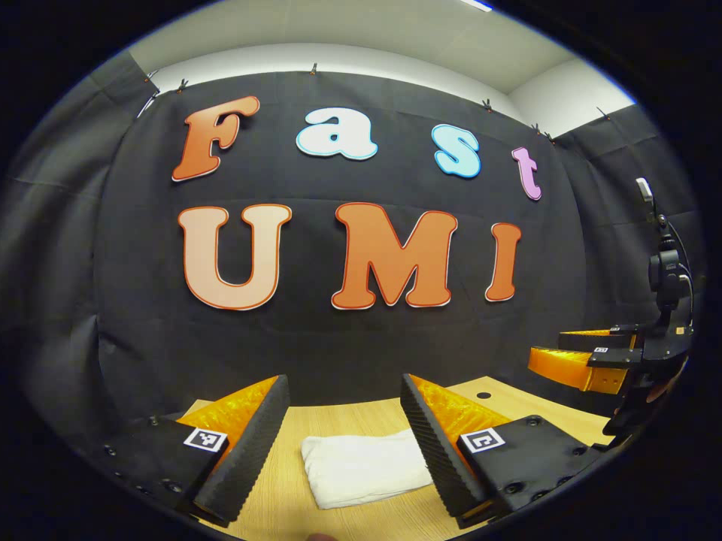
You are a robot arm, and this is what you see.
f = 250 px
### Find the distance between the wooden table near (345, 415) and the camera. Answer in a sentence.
The photo places the wooden table near (345, 415) at a depth of 52.4 cm.

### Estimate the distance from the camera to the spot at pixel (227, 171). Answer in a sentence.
The camera is separated from the spot at pixel (227, 171) by 43.8 cm.

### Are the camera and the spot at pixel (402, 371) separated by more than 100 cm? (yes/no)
No

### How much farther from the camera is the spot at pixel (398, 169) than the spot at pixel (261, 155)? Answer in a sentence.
From the viewpoint, the spot at pixel (398, 169) is farther than the spot at pixel (261, 155) by approximately 8.4 cm.

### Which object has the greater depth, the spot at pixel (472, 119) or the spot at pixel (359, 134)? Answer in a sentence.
Of the spot at pixel (472, 119) and the spot at pixel (359, 134), the one with the larger depth is the spot at pixel (472, 119).

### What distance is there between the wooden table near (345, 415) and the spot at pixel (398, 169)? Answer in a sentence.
In the real scene, the wooden table near (345, 415) and the spot at pixel (398, 169) are separated by 72.6 cm, point to point.

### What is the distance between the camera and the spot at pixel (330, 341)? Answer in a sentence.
The distance from the camera to the spot at pixel (330, 341) comes out to 54.6 cm.

